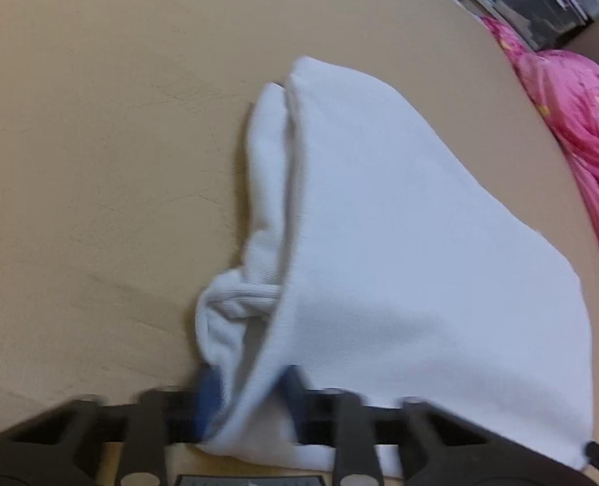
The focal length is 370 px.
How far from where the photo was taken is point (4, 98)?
6.21 inches

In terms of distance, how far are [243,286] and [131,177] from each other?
86 mm

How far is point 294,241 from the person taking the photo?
0.171m

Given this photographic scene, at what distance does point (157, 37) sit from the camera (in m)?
0.237

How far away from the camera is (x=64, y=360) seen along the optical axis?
128mm

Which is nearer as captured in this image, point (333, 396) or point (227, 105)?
point (333, 396)

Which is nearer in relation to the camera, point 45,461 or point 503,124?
point 45,461

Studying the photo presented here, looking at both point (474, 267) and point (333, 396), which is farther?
point (474, 267)

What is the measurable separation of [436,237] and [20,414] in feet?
0.811

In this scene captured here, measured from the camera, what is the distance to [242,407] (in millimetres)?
134

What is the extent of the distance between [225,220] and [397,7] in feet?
2.047

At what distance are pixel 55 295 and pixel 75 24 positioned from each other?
20.9cm

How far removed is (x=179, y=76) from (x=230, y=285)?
0.158 metres

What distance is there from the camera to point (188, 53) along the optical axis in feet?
0.800

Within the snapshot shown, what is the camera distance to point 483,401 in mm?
205

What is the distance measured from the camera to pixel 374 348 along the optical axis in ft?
0.579

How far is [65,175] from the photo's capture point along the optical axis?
16.1cm

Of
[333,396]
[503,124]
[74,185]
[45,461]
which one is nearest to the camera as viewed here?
[45,461]

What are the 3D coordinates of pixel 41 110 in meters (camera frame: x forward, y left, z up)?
(0.168, 0.142, 0.081)

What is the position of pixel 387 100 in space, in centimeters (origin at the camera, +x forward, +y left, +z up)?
(27.1, -6.9, 11.0)

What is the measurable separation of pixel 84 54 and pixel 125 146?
0.294 ft

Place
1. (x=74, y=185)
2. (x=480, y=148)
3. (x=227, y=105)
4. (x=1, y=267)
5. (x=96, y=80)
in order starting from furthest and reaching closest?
(x=480, y=148)
(x=227, y=105)
(x=96, y=80)
(x=74, y=185)
(x=1, y=267)

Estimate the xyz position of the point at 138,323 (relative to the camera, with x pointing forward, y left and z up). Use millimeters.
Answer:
(152, 70, -34)
